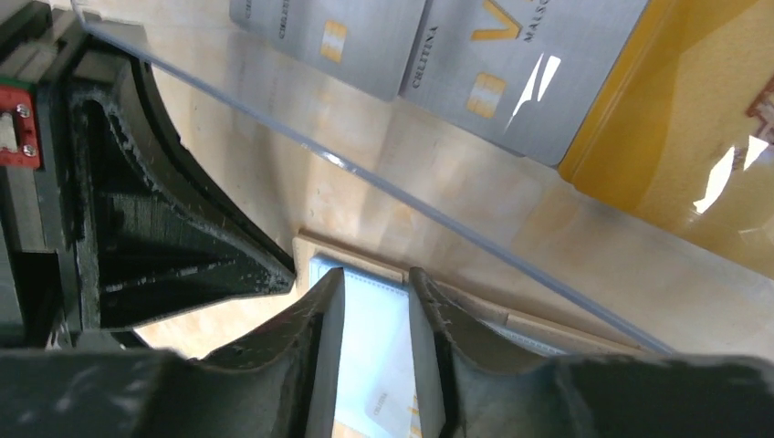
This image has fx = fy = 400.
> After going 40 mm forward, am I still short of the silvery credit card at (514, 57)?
No
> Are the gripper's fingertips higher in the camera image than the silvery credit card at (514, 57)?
No
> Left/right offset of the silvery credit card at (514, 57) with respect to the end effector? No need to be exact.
4 cm right
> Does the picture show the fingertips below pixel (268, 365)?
No
